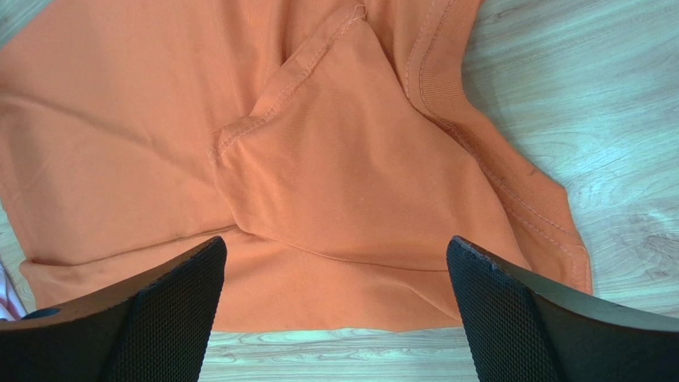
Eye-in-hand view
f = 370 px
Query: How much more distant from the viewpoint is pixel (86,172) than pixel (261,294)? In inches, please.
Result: 2 inches.
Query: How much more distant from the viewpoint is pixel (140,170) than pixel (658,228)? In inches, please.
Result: 6 inches.
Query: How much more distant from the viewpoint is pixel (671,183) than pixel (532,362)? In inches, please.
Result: 4 inches.
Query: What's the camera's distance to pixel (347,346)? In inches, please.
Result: 12 inches.
